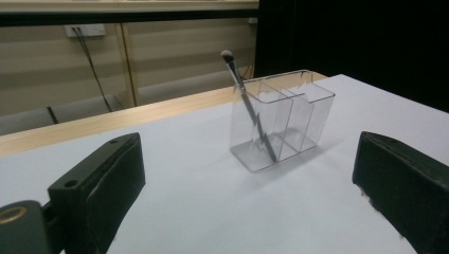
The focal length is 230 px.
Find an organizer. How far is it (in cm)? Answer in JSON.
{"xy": [281, 106], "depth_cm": 25.1}
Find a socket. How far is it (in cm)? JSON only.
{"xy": [99, 31], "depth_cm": 115.8}
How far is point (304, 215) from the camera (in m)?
0.242
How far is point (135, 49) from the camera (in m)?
1.324
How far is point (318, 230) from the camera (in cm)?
22.8
